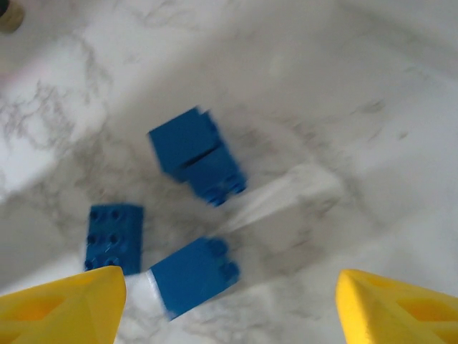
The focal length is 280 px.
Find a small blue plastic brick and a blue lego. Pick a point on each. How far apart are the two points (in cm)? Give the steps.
Small blue plastic brick: at (113, 240), depth: about 18.4 cm
Blue lego: at (193, 153), depth: about 17.5 cm
Difference in the image plane: about 7.8 cm
Depth difference = 18.4 - 17.5 = 0.9 cm
Total distance = sqrt(difference in the image plane^2 + depth difference^2) = sqrt(7.8^2 + 0.9^2) = 7.9 cm
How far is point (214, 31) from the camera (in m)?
0.23
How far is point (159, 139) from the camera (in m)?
0.18
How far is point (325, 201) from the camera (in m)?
0.18
